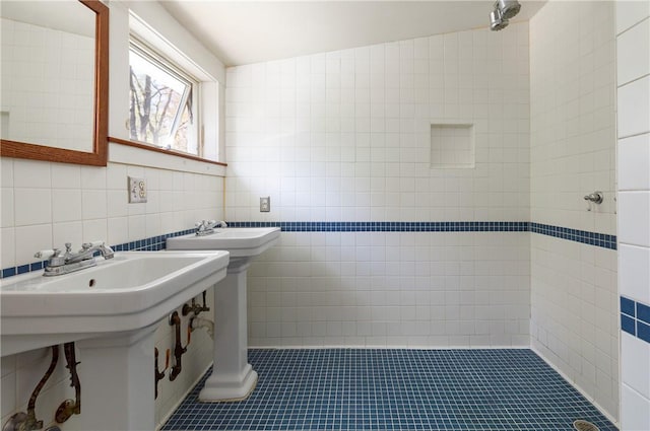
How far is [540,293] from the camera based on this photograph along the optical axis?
2.61 meters

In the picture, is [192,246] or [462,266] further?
[462,266]

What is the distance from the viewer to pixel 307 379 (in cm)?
227

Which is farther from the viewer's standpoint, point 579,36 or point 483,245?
point 483,245

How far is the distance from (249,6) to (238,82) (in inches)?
32.0

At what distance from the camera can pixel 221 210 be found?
2.74 meters

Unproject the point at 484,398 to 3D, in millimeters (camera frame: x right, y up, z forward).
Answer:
(945, -1080, 2051)

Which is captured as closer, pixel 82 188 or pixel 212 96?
pixel 82 188

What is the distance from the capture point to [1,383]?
39.7 inches

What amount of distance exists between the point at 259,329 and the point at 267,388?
0.65 metres

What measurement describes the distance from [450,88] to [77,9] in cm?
240

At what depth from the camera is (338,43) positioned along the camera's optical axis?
261cm

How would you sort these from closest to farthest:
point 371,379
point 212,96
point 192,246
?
point 192,246, point 371,379, point 212,96

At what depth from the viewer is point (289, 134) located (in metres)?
2.75

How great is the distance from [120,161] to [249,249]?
764 mm

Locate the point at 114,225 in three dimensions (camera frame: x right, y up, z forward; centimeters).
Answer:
(-93, -4, 153)

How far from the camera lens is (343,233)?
2764 mm

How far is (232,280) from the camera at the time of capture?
2.08m

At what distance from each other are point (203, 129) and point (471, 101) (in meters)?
2.10

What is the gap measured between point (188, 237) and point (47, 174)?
0.84 meters

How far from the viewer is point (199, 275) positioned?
120 centimetres

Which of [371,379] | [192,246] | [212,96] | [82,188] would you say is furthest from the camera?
[212,96]

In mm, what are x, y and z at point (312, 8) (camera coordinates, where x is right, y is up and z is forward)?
(-78, 1268, 2125)
